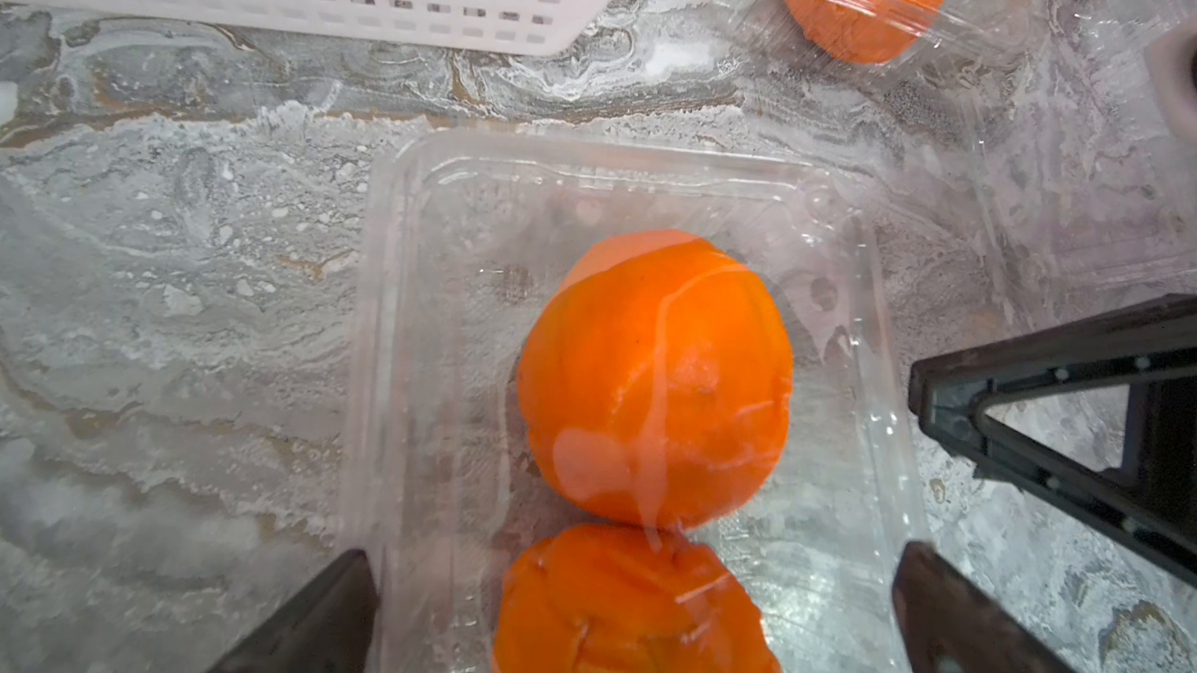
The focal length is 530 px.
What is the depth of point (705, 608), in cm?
11.7
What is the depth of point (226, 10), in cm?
16.1
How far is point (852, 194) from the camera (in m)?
0.240
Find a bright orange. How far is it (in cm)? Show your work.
Pixel: (630, 621)
Edges: (494, 637), (763, 637)
Apparent span = 763 - 494 = 269 px
Physical span: about 6.1 cm
Depth = focal length * physical span / apparent span = 530 * 6.1 / 269 = 12.0 cm
